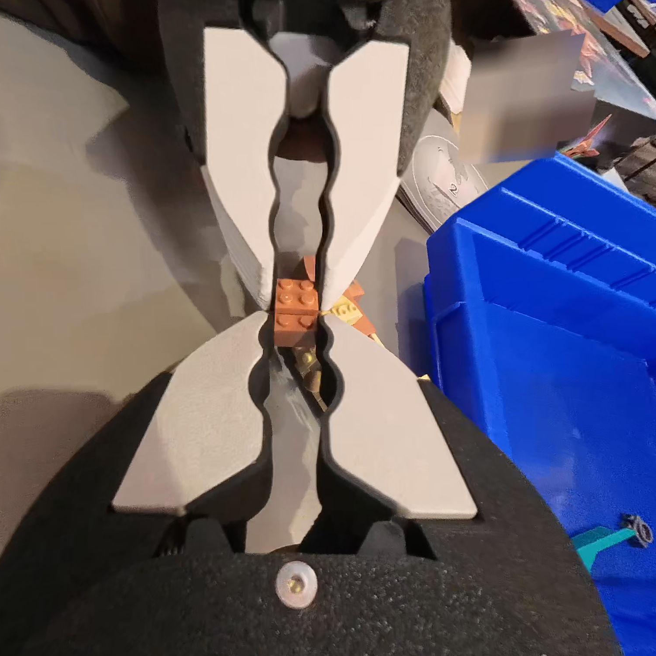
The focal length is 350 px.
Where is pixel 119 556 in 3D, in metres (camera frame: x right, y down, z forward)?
(-0.033, 0.037, 0.052)

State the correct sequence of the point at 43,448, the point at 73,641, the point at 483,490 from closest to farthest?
the point at 73,641
the point at 483,490
the point at 43,448

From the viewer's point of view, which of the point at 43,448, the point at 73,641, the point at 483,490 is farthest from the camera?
the point at 43,448

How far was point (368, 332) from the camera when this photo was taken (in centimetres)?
18.9

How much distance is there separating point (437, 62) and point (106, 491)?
156mm

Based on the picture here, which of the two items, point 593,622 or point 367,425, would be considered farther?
point 367,425

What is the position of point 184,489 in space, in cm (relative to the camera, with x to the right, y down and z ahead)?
(-2.7, 3.1, 6.2)

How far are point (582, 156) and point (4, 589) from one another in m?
0.638

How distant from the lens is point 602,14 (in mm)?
1904

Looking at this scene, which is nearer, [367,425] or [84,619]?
[84,619]

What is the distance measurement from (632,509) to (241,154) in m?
0.341

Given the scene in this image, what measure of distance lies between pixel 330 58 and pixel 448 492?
0.153m

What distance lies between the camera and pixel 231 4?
0.368ft

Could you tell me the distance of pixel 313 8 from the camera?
0.119 m

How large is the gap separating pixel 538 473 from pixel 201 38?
0.936ft

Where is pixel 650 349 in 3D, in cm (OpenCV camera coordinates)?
(29.3, 2.1, 35.1)

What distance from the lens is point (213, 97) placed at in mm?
115

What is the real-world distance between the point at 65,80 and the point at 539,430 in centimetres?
37.4

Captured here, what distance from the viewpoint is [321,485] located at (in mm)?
76

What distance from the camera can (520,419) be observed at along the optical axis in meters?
0.253

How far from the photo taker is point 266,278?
0.422 ft

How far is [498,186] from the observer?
0.209 m
